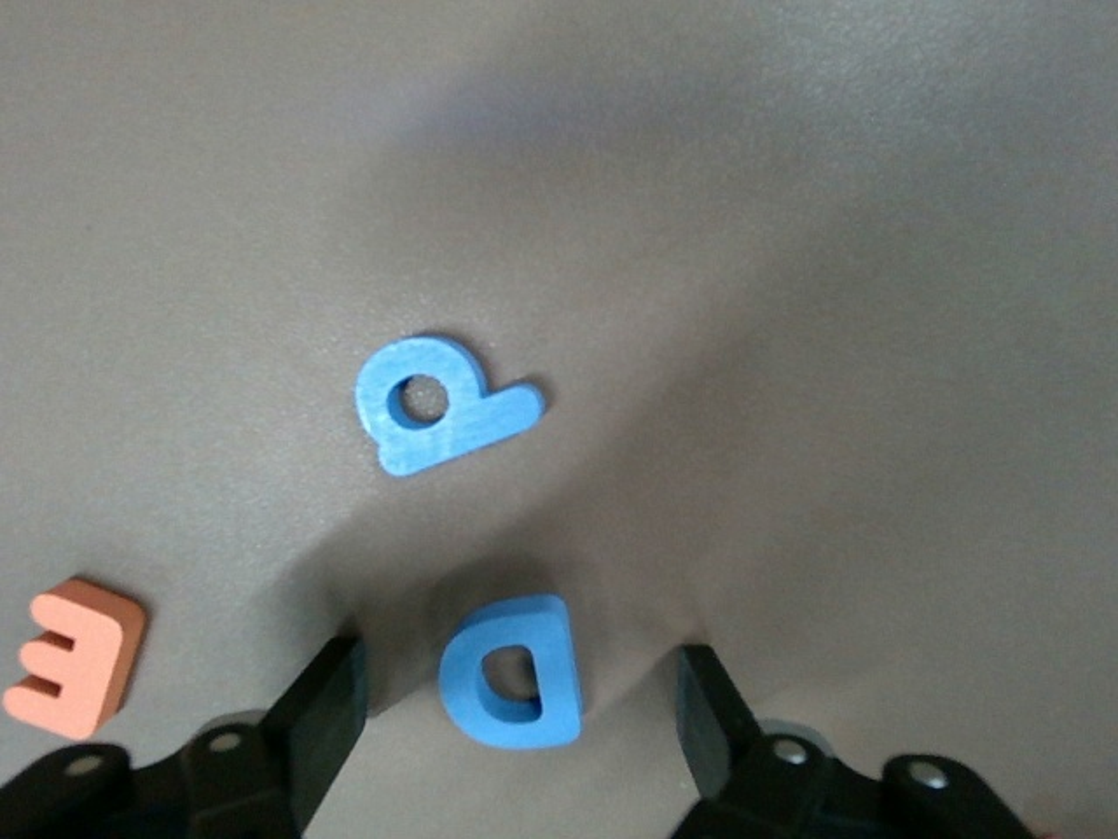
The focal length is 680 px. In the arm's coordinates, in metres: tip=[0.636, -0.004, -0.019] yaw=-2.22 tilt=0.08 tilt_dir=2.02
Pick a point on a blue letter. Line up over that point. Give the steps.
Blue letter: pixel (521, 621)
Spot straight below the gripper: (521, 682)
Offset right in the picture ≈ 0.002 m
Offset up in the picture ≈ 0.027 m
Picture right, in the arm's axes = (cos(yaw), sin(yaw)) = (cos(-2.22), sin(-2.22)) = (-0.605, -0.797)
Picture up, in the arm's axes = (-sin(yaw), cos(yaw)) = (0.797, -0.605)
Move = offset right * picture right + offset up * picture up = 0.002 * (-0.605, -0.797) + 0.027 * (0.797, -0.605) = (0.020, -0.018) m
New position = tip + move = (0.636, -0.004) + (0.020, -0.018) = (0.656, -0.022) m
Length of the move = sqrt(0.020^2 + (-0.018)^2) = 0.027 m
Lined up already (within 0.02 m)? 0.027 >= 0.02, so no
